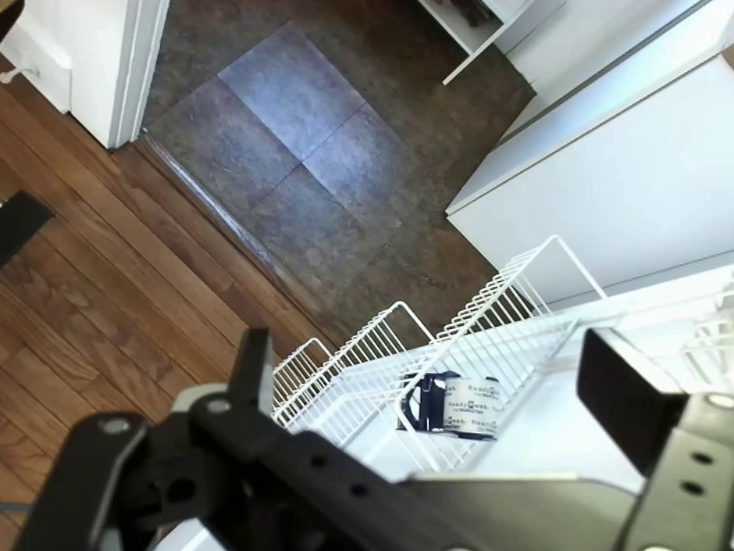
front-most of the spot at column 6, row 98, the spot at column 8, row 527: the spot at column 8, row 527
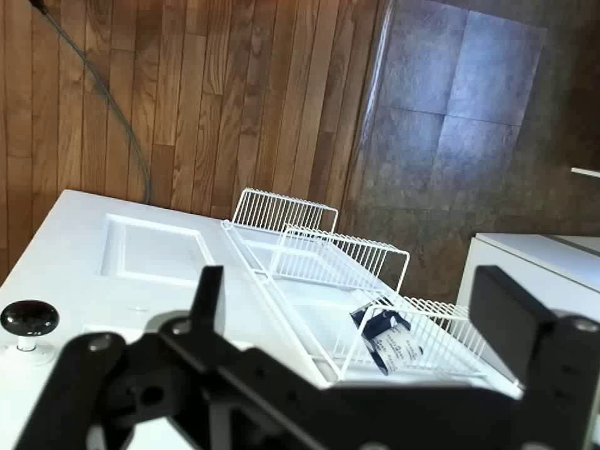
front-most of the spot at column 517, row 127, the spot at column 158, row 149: the spot at column 158, row 149
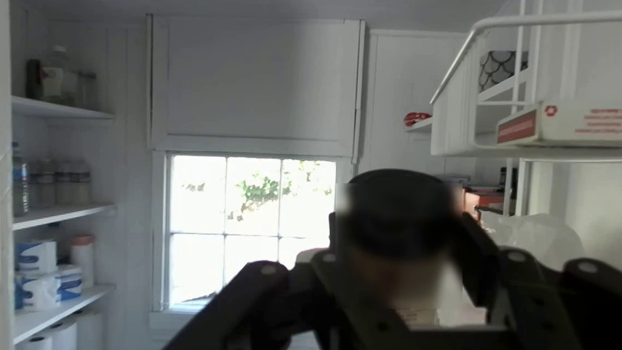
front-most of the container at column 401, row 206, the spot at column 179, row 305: the container at column 401, row 206
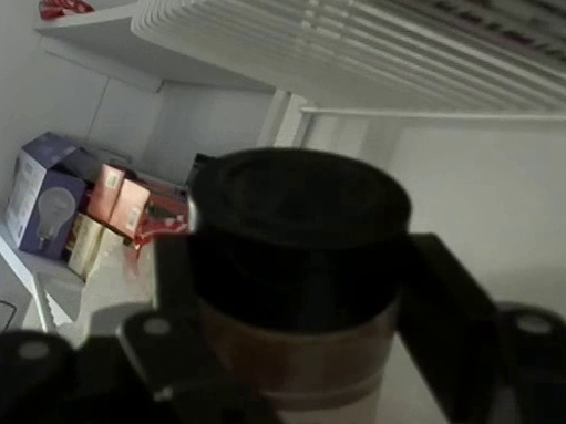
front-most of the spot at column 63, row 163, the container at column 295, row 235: the container at column 295, row 235
